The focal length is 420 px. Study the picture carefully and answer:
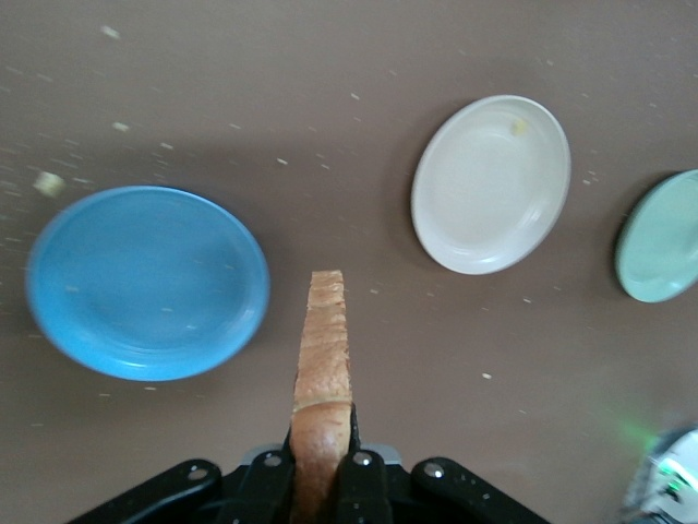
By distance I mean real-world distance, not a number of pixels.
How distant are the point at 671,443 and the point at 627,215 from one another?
609mm

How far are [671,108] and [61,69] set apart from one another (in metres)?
0.66

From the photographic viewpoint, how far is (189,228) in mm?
390

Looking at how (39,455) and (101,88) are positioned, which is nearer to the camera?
(101,88)

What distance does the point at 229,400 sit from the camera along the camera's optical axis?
48.9cm

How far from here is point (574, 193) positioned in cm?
53.3

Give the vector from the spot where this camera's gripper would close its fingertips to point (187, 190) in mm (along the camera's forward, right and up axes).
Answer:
(221, -141, 132)

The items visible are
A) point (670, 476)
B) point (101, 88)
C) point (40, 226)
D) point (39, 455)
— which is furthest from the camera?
point (670, 476)

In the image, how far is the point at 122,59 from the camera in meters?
0.33

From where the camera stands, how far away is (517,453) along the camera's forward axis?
0.71 metres

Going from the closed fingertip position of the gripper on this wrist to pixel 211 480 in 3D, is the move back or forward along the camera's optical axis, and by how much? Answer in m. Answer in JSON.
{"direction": "back", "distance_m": 0.057}

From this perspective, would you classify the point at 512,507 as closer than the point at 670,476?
Yes

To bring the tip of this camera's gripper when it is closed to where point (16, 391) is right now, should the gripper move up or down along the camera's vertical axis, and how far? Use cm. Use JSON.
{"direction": "down", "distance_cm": 5.9}

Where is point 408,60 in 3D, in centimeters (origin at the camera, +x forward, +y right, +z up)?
(40.3, 5.4, 19.8)

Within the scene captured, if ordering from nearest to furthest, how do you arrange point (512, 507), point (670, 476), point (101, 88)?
point (512, 507), point (101, 88), point (670, 476)

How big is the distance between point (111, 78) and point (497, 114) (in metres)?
0.36

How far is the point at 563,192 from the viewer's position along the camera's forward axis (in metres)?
0.49

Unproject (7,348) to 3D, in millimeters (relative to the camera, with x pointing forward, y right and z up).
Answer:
(389, -321, -76)

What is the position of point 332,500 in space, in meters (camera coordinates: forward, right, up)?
(0.111, -0.005, -0.062)

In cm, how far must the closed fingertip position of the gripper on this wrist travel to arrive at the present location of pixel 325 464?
5.0

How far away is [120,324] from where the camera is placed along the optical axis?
0.41 m

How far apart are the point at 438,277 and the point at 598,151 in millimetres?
253

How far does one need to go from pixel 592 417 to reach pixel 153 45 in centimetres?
84.3

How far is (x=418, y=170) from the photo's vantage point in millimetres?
433

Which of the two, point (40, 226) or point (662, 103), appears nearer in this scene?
point (40, 226)

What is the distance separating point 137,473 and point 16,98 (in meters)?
0.41

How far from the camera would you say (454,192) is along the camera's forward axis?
46.6 cm
